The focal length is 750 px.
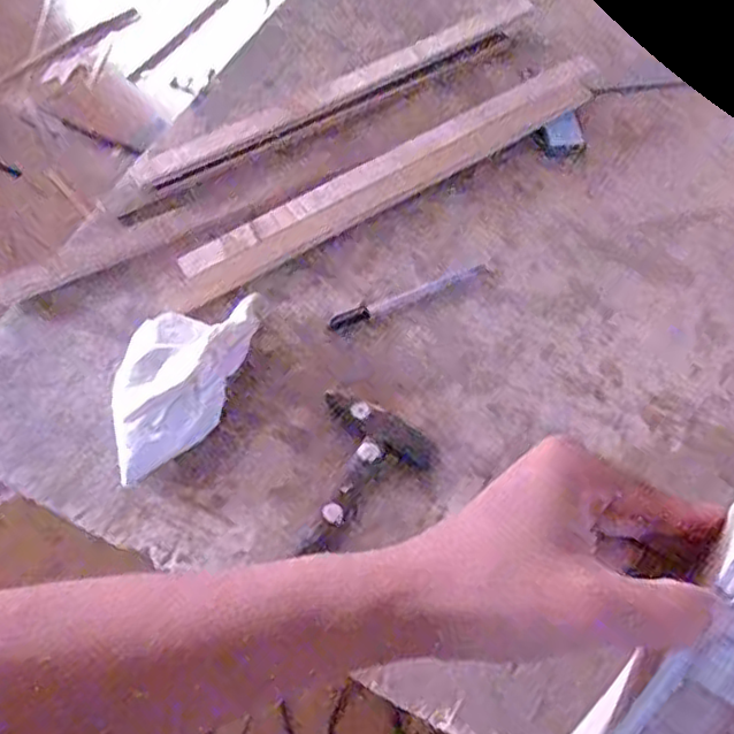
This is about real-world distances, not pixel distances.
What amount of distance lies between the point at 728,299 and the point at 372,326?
319 millimetres

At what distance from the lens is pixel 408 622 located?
284 millimetres

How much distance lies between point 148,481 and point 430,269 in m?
0.312

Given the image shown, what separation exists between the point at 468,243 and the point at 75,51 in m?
1.764

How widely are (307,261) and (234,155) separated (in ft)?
0.492

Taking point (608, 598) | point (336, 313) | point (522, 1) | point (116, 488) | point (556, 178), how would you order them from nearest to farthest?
point (608, 598) < point (116, 488) < point (336, 313) < point (556, 178) < point (522, 1)

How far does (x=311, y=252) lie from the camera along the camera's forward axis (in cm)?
70.5

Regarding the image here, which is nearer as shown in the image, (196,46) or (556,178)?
(556,178)

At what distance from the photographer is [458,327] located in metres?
0.672

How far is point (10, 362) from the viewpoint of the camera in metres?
0.664

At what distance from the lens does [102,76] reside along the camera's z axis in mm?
2013

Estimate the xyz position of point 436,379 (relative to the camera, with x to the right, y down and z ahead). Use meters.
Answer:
(0.060, 0.010, 0.645)

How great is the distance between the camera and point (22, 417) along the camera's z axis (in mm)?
643

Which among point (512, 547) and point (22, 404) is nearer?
point (512, 547)

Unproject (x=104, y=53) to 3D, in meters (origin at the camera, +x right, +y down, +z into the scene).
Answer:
(-0.714, -0.852, 2.039)

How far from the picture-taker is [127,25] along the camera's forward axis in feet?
7.047

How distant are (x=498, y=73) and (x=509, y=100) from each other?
1.68 inches

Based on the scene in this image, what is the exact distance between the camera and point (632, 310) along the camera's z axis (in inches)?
26.54

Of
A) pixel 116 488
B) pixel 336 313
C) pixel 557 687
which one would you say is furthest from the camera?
pixel 336 313

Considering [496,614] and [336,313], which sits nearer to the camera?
[496,614]

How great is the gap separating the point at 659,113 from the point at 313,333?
1.480 feet

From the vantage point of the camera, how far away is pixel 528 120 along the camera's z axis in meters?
0.777

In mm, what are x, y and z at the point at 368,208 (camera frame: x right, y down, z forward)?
(2, -154, 729)
